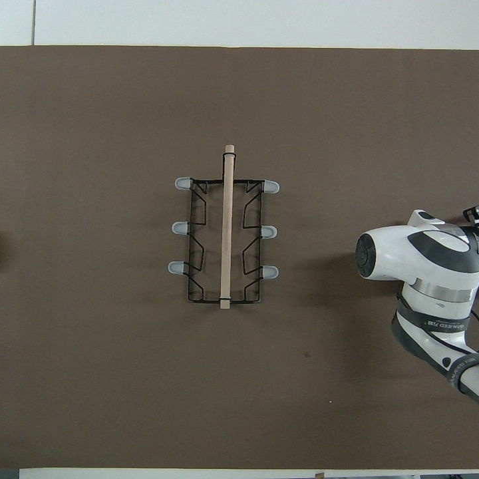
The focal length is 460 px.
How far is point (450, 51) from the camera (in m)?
0.898
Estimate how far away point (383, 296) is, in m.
0.844
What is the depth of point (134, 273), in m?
0.849
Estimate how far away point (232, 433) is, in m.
0.816
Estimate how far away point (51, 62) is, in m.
0.893
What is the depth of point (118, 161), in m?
0.878
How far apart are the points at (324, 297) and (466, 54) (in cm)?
55.6
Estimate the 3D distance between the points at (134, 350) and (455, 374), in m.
0.527
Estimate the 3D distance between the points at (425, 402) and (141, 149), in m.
0.702
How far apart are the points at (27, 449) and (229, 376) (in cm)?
38.0
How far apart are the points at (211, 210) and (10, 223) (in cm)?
37.6
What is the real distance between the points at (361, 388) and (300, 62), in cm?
63.0
